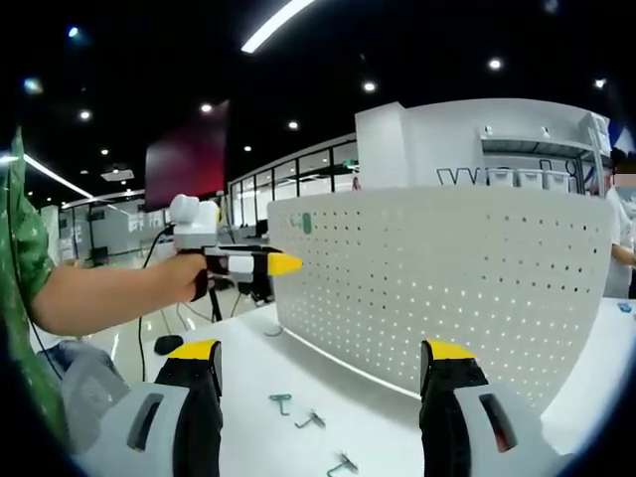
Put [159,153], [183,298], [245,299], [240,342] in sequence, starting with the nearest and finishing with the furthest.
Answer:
[183,298] < [240,342] < [159,153] < [245,299]

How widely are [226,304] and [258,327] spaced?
7.374 ft

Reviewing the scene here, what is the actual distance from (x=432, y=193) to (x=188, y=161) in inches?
31.91

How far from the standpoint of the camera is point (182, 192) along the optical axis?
26.40 inches

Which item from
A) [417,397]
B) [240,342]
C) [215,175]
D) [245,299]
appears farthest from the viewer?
[245,299]

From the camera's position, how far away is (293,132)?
389.3 centimetres

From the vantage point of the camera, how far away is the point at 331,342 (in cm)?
44.2

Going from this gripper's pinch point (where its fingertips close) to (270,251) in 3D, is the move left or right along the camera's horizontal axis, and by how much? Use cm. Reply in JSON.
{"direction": "left", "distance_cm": 9.2}

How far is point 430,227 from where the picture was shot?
0.26m

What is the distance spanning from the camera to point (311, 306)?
471 mm

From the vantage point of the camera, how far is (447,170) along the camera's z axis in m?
2.16

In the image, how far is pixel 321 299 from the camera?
443mm

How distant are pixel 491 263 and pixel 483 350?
13.0 cm

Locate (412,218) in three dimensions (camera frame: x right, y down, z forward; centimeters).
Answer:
(12.9, -3.9, 27.5)

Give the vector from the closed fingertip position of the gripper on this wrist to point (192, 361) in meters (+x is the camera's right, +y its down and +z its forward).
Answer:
(-0.074, 0.000, -0.051)

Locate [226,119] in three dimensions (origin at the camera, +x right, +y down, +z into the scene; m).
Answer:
(-0.329, -0.436, 0.575)

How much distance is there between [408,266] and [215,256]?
0.896 ft

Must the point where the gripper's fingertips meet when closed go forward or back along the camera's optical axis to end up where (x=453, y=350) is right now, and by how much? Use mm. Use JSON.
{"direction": "back", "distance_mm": 43}

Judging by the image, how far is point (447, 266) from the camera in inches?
9.70

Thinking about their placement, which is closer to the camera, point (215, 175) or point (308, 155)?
point (215, 175)

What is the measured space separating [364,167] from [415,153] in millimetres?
755

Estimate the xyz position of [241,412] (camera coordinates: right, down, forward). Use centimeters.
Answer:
(-14.6, 30.5, 27.3)

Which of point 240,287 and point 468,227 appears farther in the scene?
point 240,287

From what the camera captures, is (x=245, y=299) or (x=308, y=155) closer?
(x=245, y=299)

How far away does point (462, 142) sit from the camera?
6.342ft

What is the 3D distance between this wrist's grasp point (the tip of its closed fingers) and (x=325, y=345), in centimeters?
37.7

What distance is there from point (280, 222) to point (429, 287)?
369mm
